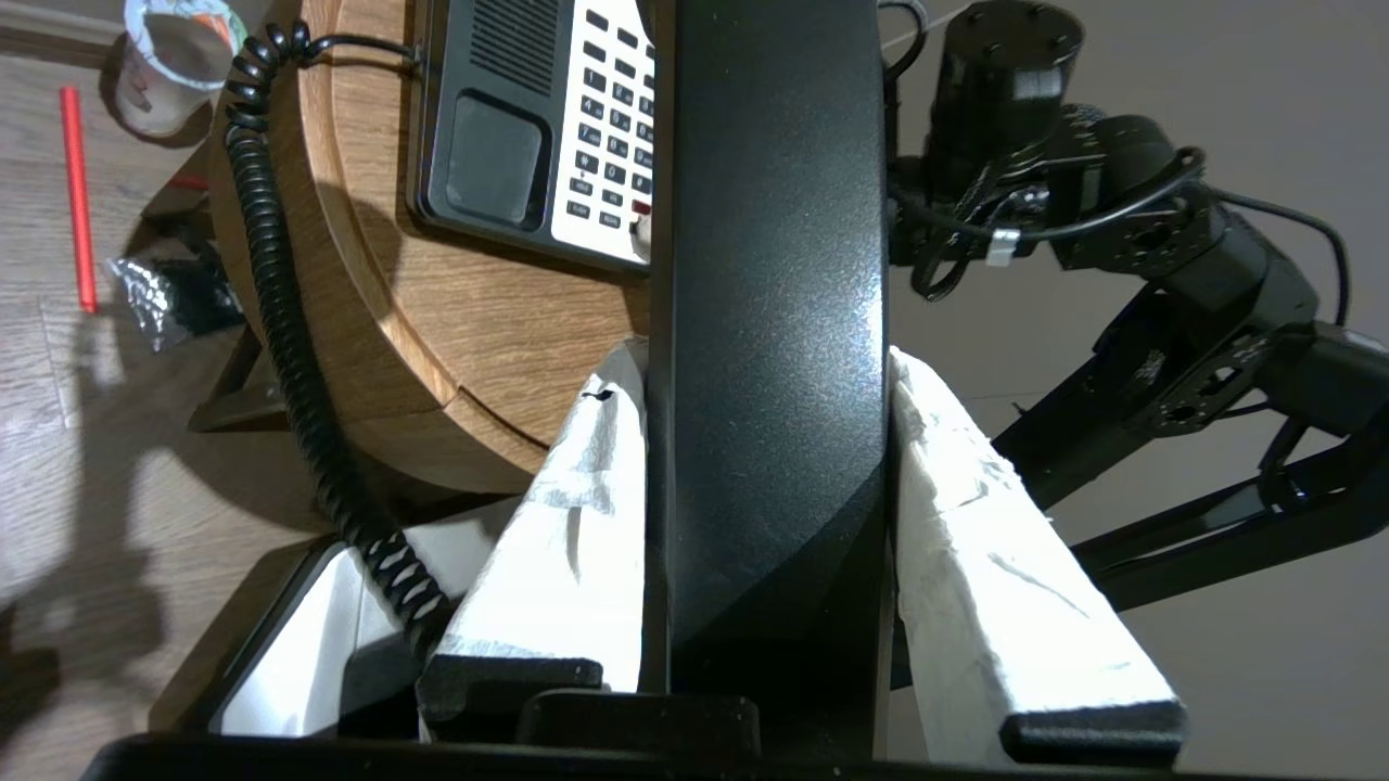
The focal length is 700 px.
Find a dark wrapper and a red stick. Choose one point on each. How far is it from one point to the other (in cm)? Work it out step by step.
Dark wrapper: pixel (163, 298), depth ≈ 76.0 cm
Red stick: pixel (75, 194), depth ≈ 71.2 cm
Gap in the image plane ≈ 11.7 cm
Depth gap = 76.0 - 71.2 = 4.8 cm
Total distance = sqrt(gap in the image plane^2 + depth gap^2) = sqrt(11.7^2 + 4.8^2) = 12.6 cm
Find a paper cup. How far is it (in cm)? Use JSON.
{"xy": [163, 60], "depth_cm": 65.7}
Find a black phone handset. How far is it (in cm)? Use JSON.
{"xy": [768, 216], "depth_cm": 9.7}
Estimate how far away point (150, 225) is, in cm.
76.1
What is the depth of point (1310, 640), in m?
0.688
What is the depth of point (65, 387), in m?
0.701
